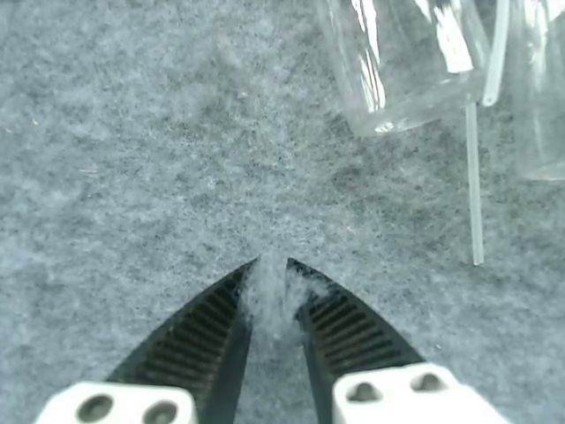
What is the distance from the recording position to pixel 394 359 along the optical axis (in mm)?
89

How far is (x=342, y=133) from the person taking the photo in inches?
5.44

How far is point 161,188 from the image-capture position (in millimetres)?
140

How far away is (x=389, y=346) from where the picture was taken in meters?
0.09

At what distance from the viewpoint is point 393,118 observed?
13.8 cm

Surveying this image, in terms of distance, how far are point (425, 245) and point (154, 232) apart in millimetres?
93

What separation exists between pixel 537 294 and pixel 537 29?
0.09 m

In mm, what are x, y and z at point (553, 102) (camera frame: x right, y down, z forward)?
(93, -37, 136)

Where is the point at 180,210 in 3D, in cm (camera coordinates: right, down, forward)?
(-3.6, 0.0, 13.9)

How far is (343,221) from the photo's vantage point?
136 mm

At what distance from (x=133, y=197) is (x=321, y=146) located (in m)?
0.07

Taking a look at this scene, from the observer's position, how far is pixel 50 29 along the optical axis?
0.15m

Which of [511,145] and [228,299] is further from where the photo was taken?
[511,145]

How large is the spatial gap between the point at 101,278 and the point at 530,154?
0.15m

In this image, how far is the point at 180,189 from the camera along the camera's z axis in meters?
0.14

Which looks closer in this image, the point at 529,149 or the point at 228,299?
the point at 228,299

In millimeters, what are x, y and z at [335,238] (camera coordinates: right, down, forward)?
(18, 9, 136)

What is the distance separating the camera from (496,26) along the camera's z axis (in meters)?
0.14

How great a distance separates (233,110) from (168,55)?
31mm

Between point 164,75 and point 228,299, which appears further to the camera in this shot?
point 164,75

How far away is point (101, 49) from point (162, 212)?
0.209ft
